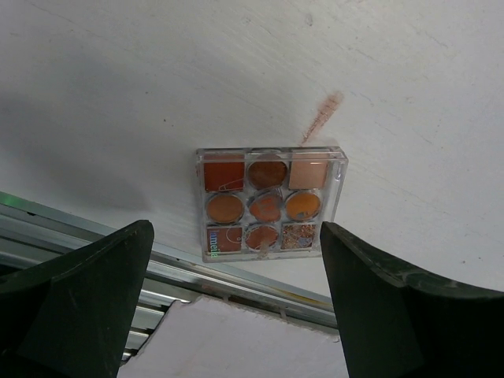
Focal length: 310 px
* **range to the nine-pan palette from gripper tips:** 22 mm
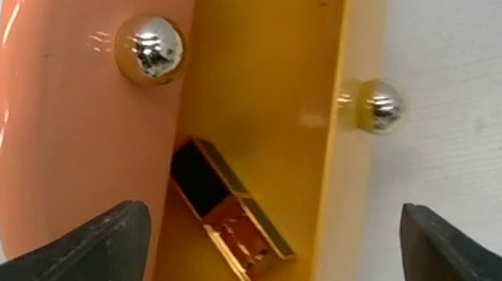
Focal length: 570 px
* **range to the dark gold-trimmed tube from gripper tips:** 114 mm
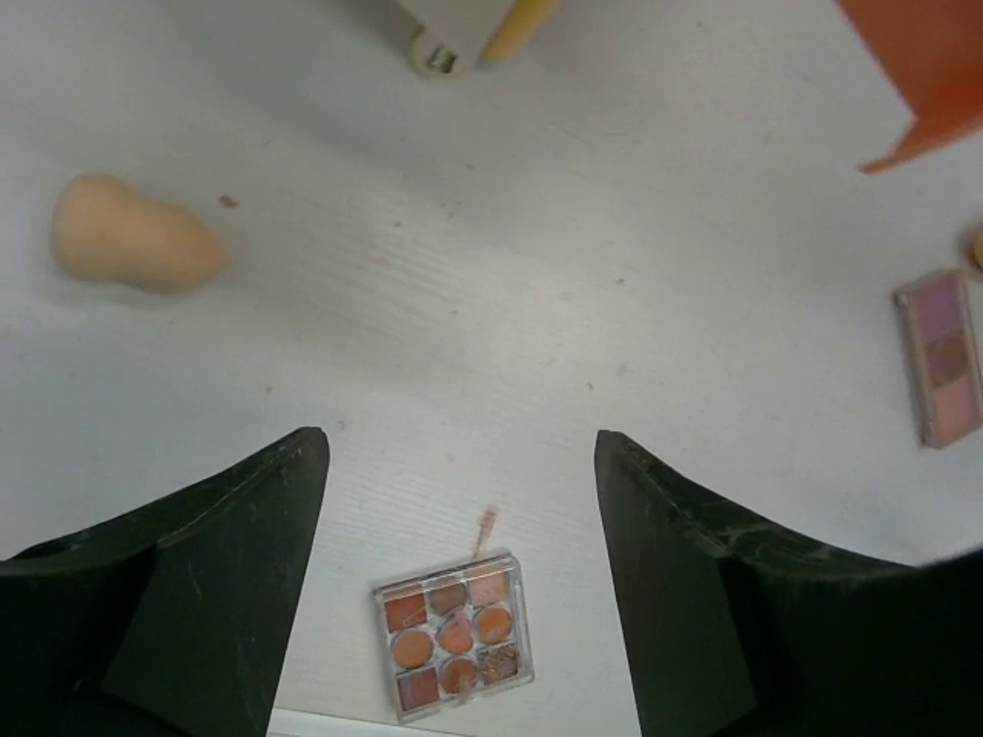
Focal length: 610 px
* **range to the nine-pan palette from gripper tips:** 182 mm
